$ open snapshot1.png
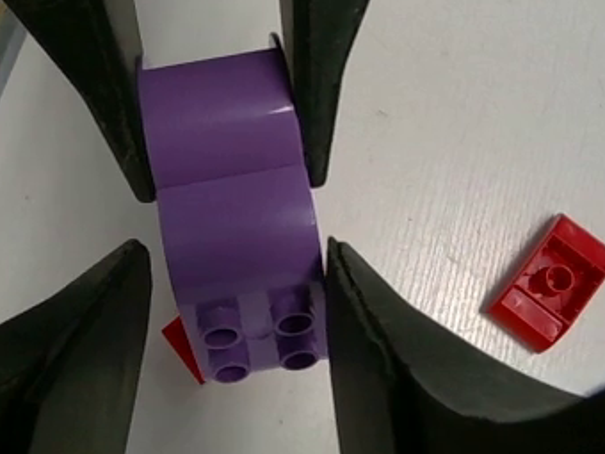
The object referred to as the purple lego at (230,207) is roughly 7 cm long.
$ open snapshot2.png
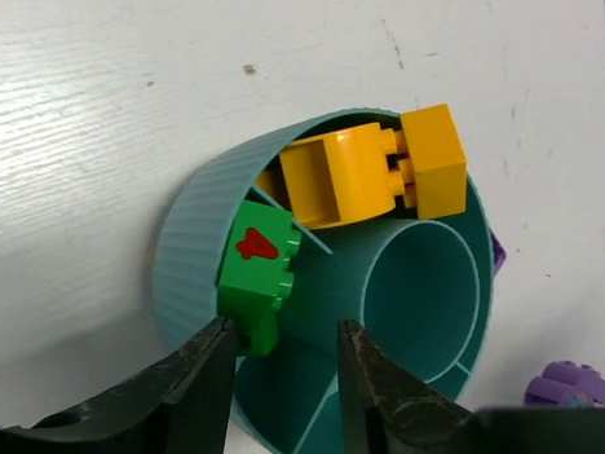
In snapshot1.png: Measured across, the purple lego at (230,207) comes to 3 cm.
